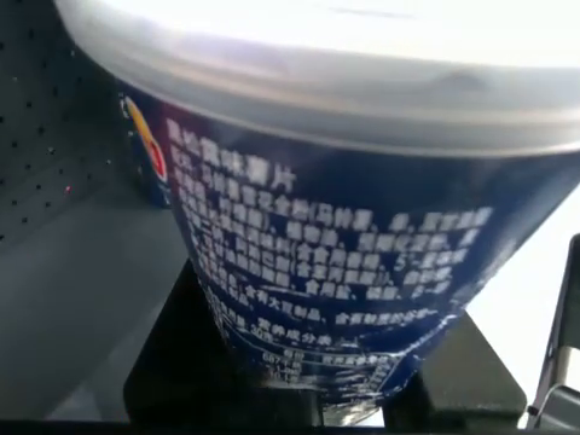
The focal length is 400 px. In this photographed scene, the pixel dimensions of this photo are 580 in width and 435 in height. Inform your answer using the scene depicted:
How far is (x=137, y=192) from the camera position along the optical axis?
431 mm

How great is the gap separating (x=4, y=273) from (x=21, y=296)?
0.03 meters

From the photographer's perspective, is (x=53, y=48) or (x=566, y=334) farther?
(x=566, y=334)

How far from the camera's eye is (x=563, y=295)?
1.560 ft

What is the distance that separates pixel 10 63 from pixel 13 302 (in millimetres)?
203

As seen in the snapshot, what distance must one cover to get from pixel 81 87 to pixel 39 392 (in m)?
0.26

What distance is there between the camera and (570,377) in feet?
1.31

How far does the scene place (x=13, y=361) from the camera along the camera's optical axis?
1.029 feet

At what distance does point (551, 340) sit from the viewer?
43.6 centimetres

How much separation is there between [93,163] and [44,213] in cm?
6.8

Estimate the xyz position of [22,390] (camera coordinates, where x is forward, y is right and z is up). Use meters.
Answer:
(0.304, -0.217, -0.141)

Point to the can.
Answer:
(341,290)

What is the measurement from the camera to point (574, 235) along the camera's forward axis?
0.53 meters

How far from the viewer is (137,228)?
1.332 feet

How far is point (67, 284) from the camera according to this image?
35.8cm

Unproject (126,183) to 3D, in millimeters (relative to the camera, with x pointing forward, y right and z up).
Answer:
(434, -183, 39)
